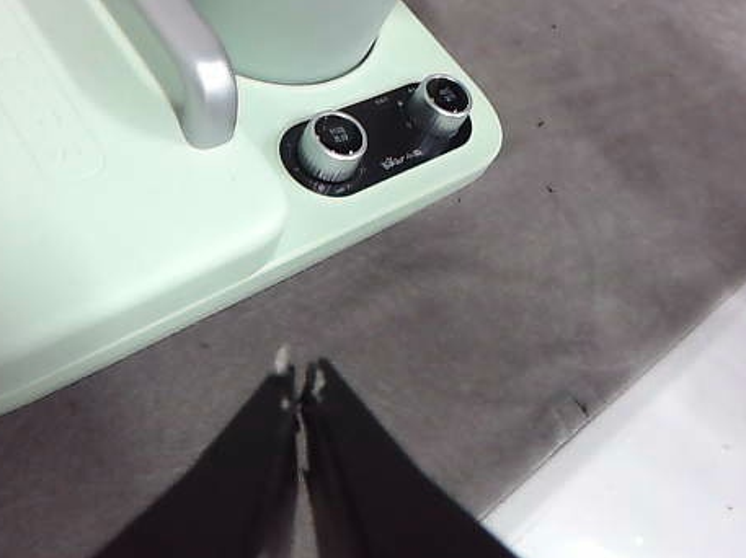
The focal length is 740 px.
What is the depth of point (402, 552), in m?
0.071
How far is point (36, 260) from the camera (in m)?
0.276
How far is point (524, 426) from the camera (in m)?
0.408
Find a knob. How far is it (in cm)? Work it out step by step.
Position in the image: (332, 146)
Opposite edges: (318, 178), (346, 114)
Apparent span = sqrt((346 - 318)**2 + (178 - 114)**2) = 70 px
Actual span ~ 3.8 cm
Distance from the camera = focal length * actual span / apparent span = 740 * 3.8 / 70 = 40.2 cm
